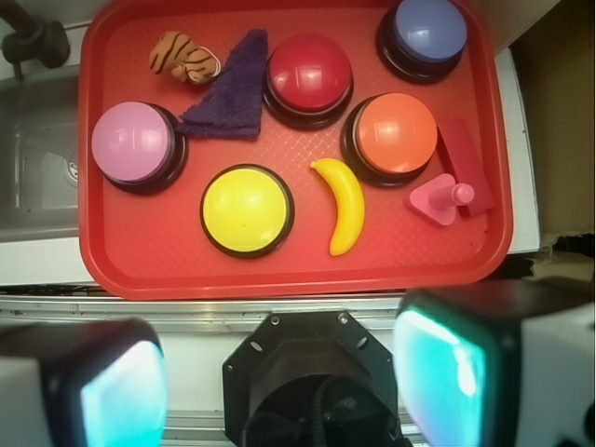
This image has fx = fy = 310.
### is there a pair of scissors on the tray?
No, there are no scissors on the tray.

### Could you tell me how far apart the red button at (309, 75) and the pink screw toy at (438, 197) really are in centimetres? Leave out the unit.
15.9

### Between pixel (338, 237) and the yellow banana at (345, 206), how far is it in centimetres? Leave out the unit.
2.9

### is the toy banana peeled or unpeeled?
unpeeled

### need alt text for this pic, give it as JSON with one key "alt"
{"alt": "A red tray holding colorful round buttons, a toy banana, a dark purple cloth and a small tiger-striped toy, seen from above"}

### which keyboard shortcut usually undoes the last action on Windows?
Ctrl+Z

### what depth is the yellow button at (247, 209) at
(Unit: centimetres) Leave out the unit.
25.7

